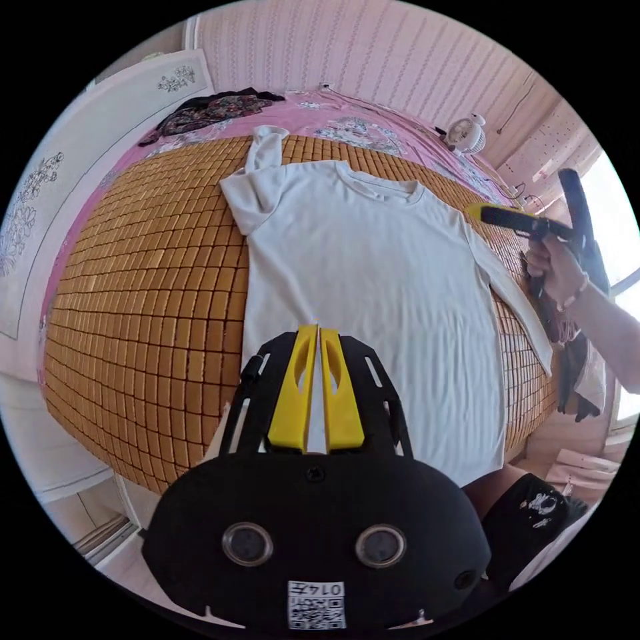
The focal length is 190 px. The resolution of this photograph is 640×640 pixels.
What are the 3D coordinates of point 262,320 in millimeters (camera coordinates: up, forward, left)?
(9, 241, 78)

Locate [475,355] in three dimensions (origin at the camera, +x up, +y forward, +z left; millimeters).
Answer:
(-56, 291, -301)

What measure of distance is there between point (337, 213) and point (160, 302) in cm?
34.1

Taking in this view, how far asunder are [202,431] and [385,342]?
28.6cm

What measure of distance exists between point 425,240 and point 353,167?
0.268 metres

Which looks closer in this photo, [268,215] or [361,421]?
[361,421]

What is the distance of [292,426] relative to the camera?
0.064 metres

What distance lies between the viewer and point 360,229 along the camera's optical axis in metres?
0.313

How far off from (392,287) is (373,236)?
0.107 meters

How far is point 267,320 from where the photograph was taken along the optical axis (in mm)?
242

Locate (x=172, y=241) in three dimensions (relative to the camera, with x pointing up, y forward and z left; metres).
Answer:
(0.156, 0.258, 0.273)

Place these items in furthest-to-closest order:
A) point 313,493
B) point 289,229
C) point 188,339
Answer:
point 289,229, point 188,339, point 313,493

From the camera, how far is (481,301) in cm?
33.1

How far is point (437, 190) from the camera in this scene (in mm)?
421

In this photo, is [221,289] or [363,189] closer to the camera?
[221,289]

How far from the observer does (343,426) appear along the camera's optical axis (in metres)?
0.064

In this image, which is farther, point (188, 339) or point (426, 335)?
point (426, 335)

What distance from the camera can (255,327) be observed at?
236 millimetres

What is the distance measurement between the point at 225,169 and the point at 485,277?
27.45 inches

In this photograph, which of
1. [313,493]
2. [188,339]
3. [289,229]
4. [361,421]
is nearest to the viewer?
[313,493]

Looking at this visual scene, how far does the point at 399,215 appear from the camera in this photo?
1.134 ft

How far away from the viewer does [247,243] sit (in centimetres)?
27.4

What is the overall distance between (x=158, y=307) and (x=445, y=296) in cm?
49.8
